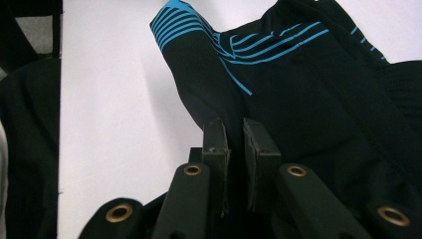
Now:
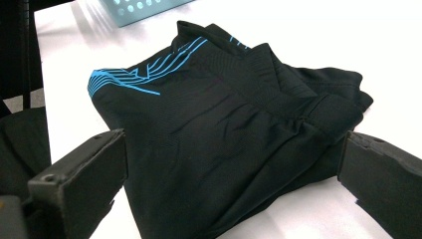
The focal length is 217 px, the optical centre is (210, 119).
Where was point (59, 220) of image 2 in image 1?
on the gripper
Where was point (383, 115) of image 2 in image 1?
out of view
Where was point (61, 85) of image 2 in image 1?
[82, 55]
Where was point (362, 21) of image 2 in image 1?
out of view
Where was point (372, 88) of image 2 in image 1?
out of view
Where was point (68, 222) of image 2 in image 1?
on the gripper
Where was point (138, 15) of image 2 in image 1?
out of view
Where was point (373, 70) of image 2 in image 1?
out of view
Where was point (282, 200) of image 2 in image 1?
out of view
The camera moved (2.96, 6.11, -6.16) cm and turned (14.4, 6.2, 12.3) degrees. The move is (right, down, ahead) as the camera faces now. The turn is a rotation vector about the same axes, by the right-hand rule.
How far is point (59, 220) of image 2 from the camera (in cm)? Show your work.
Match in image 1: it moves with the camera, so can't triangulate
Estimated depth ≈ 5.5 cm
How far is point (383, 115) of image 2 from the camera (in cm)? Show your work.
Match in image 1: out of view, so can't triangulate
Estimated depth ≈ 17.8 cm
